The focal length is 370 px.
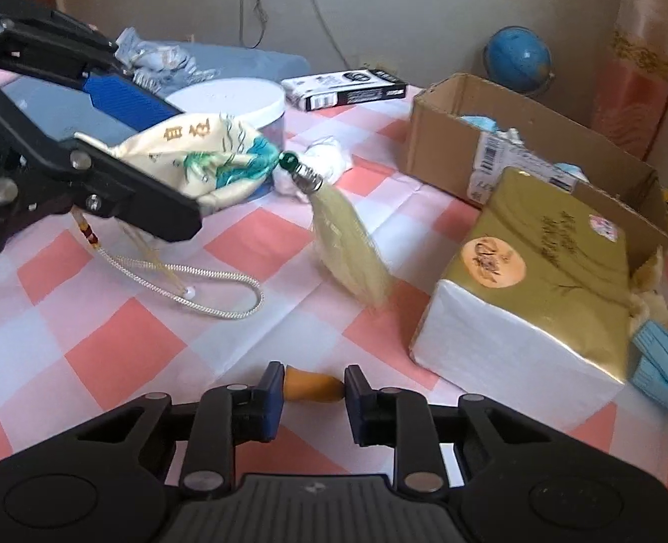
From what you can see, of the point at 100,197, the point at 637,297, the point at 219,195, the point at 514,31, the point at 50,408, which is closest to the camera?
the point at 100,197

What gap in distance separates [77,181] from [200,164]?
0.048 m

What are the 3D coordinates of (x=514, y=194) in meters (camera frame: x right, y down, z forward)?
(0.103, -0.045, 0.193)

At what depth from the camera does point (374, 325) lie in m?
0.199

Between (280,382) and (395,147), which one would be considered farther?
(395,147)

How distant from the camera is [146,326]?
0.186m

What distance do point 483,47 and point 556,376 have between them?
1.245m

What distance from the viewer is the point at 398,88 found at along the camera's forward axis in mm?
440

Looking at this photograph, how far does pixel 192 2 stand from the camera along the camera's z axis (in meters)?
1.425

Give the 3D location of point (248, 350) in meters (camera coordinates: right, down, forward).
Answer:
(-0.043, 0.040, 0.182)

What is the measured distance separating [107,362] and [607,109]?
0.930 m

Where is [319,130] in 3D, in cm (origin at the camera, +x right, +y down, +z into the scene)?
(-1.4, -14.5, 36.5)

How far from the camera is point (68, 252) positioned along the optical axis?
224 mm

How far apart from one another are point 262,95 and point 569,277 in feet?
0.761

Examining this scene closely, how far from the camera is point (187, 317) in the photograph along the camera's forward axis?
0.632 feet

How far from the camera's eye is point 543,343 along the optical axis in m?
0.129

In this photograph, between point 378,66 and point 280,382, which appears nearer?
point 280,382

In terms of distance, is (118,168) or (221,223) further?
(221,223)

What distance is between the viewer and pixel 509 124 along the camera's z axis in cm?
33.5

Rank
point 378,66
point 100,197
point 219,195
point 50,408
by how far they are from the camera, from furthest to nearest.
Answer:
point 378,66
point 50,408
point 219,195
point 100,197

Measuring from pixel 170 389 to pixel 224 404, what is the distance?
0.093 meters

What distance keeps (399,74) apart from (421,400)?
140.3 centimetres

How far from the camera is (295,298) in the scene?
0.208 meters
